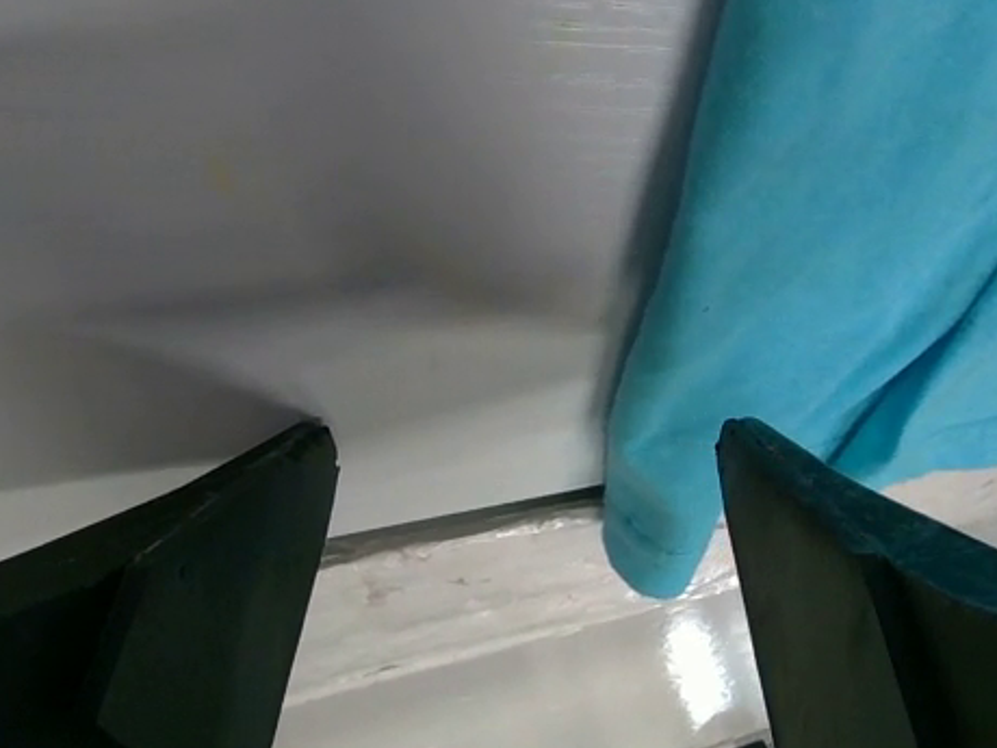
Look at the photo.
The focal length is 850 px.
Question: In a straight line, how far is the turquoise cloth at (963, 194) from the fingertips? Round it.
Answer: 9 centimeters.

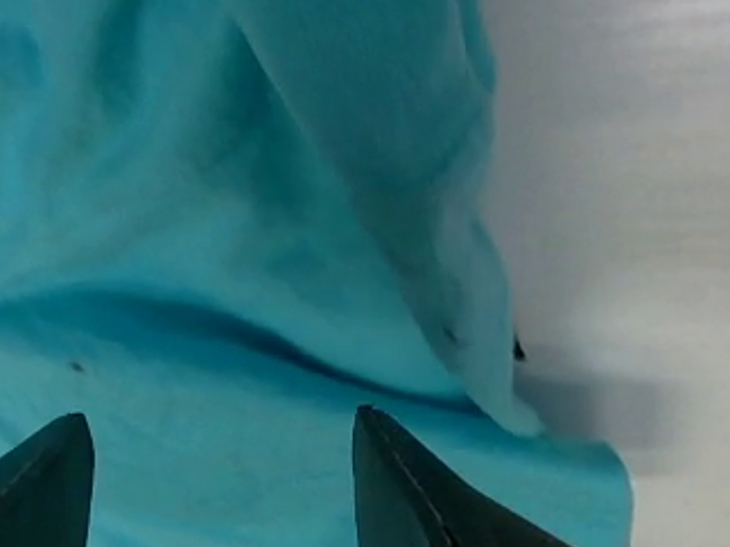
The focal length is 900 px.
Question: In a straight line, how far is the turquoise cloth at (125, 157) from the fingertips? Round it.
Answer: 6 centimeters.

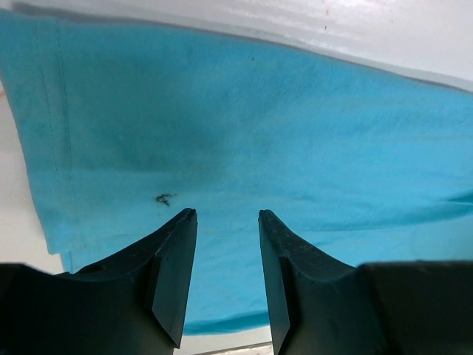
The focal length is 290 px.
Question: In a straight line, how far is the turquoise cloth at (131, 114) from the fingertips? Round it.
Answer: 7 centimeters.

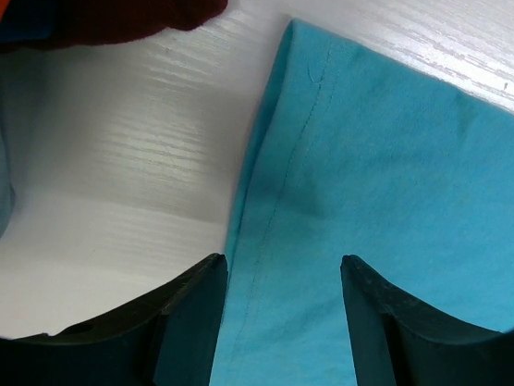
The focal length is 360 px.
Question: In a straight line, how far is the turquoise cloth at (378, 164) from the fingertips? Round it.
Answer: 6 centimeters.

